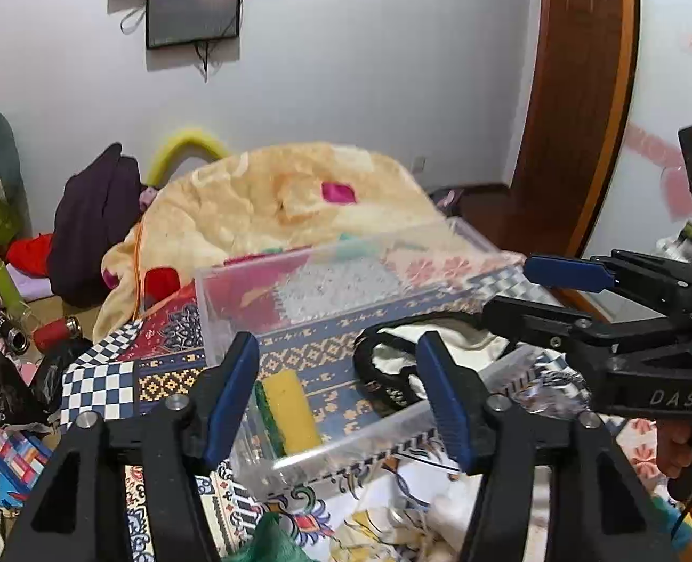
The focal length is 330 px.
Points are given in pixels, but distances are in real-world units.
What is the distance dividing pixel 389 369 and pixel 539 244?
2.142 meters

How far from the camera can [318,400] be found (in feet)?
0.799

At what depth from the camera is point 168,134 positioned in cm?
119.3

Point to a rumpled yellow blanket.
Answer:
(295, 193)

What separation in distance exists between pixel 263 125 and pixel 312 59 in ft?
1.290

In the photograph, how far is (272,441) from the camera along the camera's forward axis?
0.182 m

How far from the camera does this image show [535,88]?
5.525 ft

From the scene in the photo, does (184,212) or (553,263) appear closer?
(553,263)

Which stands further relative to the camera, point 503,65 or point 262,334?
point 503,65

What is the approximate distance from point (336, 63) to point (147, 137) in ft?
3.088

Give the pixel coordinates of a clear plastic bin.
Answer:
[329,454]

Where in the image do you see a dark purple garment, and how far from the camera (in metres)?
(93, 220), 0.581 metres

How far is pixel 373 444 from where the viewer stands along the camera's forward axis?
7.59 inches

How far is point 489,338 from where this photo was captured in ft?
0.854

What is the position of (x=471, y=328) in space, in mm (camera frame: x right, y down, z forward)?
(106, 42, 264)

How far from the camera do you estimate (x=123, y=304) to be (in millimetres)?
464

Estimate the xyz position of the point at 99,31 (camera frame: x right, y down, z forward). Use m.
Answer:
(-1.023, -1.004, 0.751)

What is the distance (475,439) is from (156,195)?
899mm

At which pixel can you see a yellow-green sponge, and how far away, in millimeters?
(287, 414), 193 millimeters

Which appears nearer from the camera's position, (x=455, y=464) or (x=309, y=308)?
(x=455, y=464)

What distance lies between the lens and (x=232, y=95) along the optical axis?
47.87 inches
